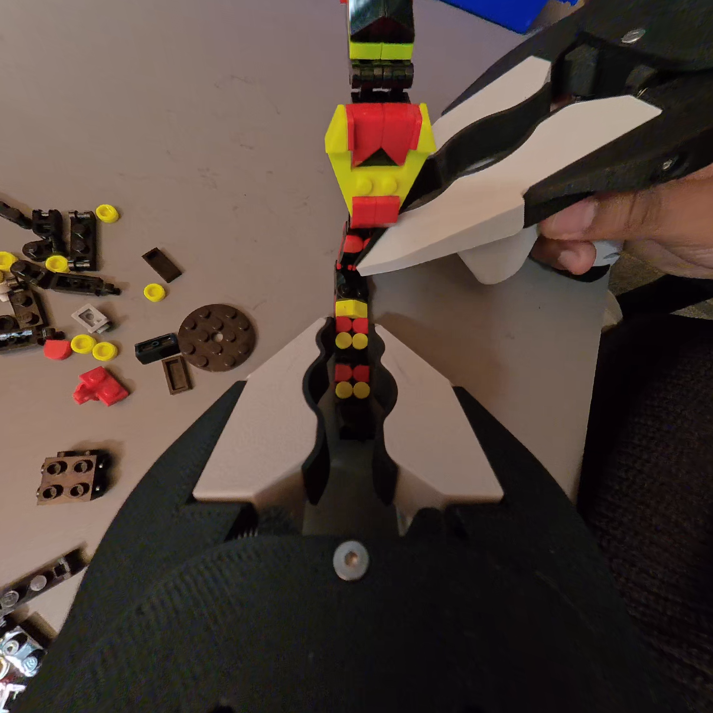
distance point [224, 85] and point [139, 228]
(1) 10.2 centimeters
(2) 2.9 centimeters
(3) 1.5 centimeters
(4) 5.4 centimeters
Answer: 1
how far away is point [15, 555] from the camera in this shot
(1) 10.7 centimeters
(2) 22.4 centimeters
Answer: 1
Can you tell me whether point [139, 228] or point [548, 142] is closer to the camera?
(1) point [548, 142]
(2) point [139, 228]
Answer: 1
